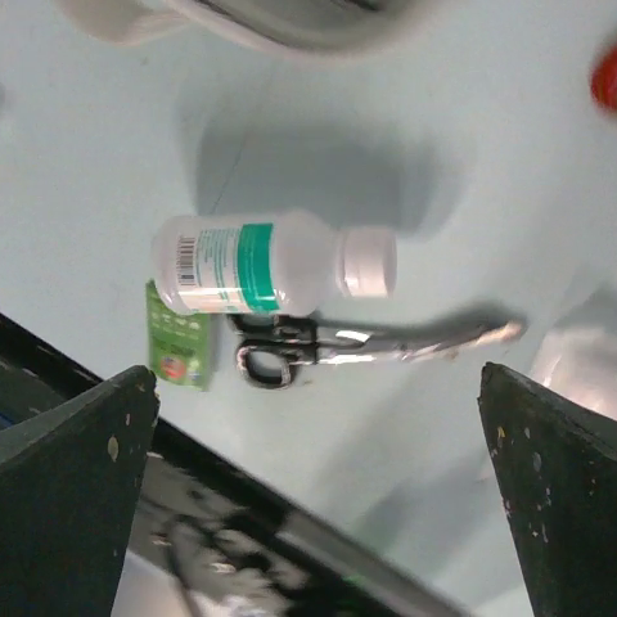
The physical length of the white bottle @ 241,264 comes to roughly 0.102 m.
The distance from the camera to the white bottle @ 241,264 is 0.222 m.
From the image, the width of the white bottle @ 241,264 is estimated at 0.039 m.
